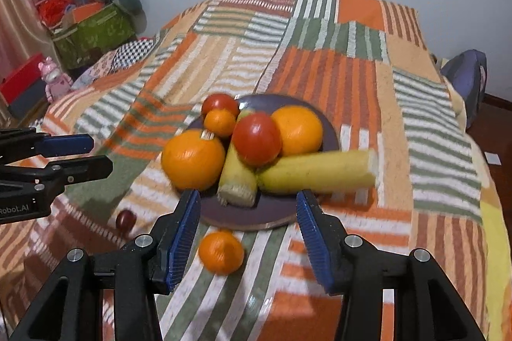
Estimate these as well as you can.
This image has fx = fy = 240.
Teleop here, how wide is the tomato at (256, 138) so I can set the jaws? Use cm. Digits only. 4.2
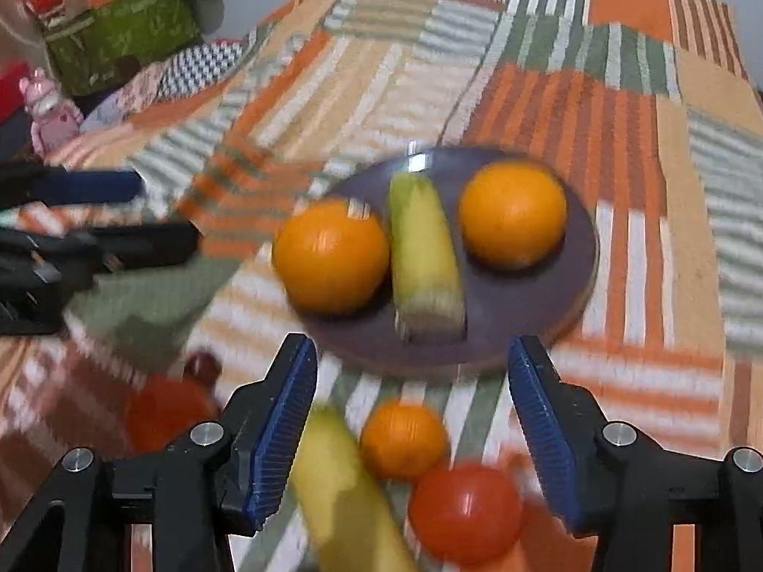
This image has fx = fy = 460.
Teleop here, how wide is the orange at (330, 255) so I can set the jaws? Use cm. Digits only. 6.3
